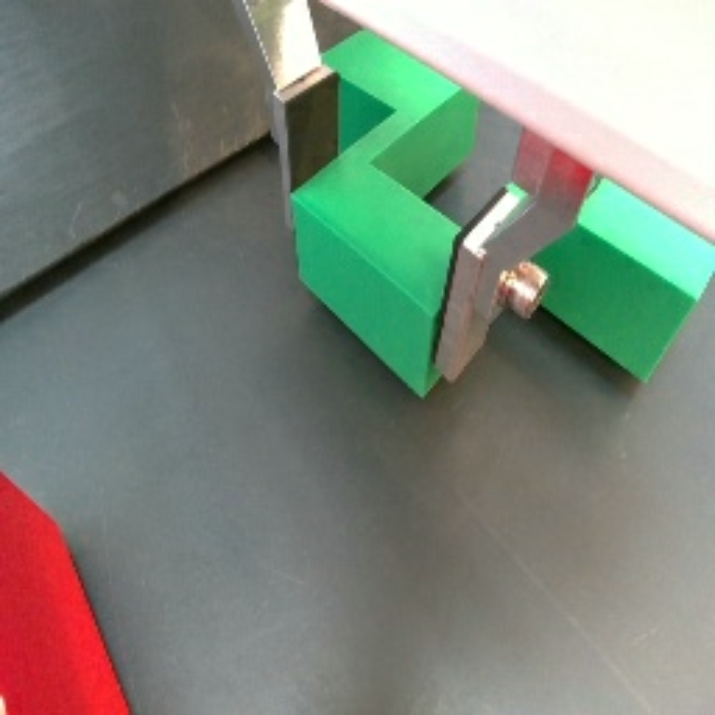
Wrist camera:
The spot at pixel (43, 48) appears at a camera distance of 17.3 centimeters.
From the look of it, the spot at pixel (286, 498) is 13.6 centimeters from the camera.
From the lens, the spot at pixel (325, 506) is about 13.4 centimeters away.
Looking through the camera, the spot at pixel (465, 677) is about 11.2 centimeters away.
From the spot at pixel (465, 677) to the spot at pixel (43, 48) it is 22.5 centimeters.
The distance of the spot at pixel (548, 294) from the spot at pixel (286, 498) is about 10.9 centimeters.
